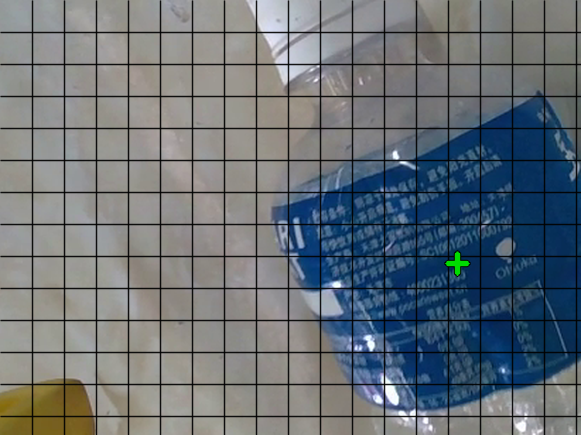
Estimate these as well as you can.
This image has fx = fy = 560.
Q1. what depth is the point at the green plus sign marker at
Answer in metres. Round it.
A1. 0.09

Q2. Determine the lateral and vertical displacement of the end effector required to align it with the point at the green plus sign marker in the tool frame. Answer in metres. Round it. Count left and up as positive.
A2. (-0.02, 0.02)

